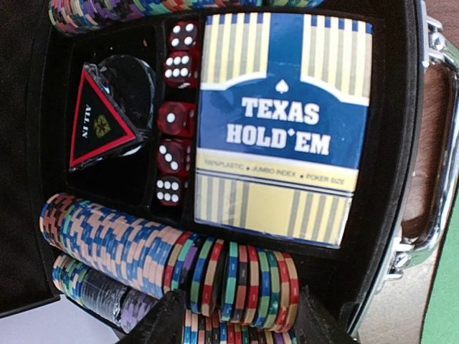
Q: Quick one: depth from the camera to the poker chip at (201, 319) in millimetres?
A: 110 mm.
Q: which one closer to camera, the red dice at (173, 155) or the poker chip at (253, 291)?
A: The poker chip.
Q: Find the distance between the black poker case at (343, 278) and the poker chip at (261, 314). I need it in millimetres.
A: 40 mm.
